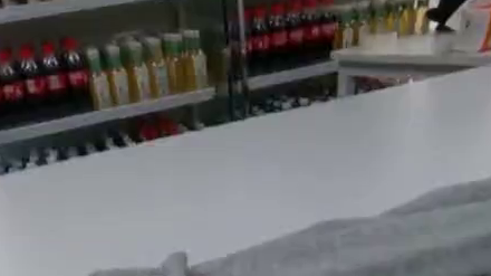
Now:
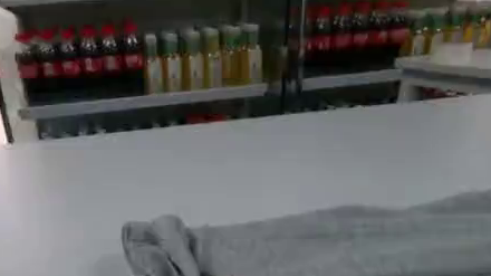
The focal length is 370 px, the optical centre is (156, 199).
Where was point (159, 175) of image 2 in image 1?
[123, 206]
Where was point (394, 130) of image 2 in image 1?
[351, 126]
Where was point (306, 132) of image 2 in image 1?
[266, 138]
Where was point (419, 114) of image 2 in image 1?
[369, 107]
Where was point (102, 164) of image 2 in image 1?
[59, 200]
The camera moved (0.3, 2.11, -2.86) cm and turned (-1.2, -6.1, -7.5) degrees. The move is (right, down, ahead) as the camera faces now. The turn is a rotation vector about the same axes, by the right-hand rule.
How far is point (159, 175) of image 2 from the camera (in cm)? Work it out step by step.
Match in image 1: (123, 206)
Lens distortion: small
Without the rotation = (123, 206) rotated by (1.2, 6.1, 7.5) degrees = (162, 196)
Shift in y = 196 − 175 = 21 px
Pixels from centre = 196 − 199 = -3 px
Depth = (focal length × move down − pixels from centre × move ahead) ÷ shift = (370 × 2.11 − (-3) × (-2.86)) ÷ 21 = (780.7 − 8.58) ÷ 21 = 772.12 ÷ 21 = 36.8 cm
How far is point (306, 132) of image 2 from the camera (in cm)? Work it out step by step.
Match in image 1: (266, 138)
Lens distortion: small
Without the rotation = (266, 138) rotated by (1.2, 6.1, 7.5) degrees = (319, 146)
Shift in y = 146 − 132 = 14 px
Pixels from centre = 146 − 199 = -53 px
Depth = (focal length × move down − pixels from centre × move ahead) ÷ shift = (370 × 2.11 − (-53) × (-2.86)) ÷ 14 = (780.7 − 151.58) ÷ 14 = 629.12 ÷ 14 = 44.9 cm
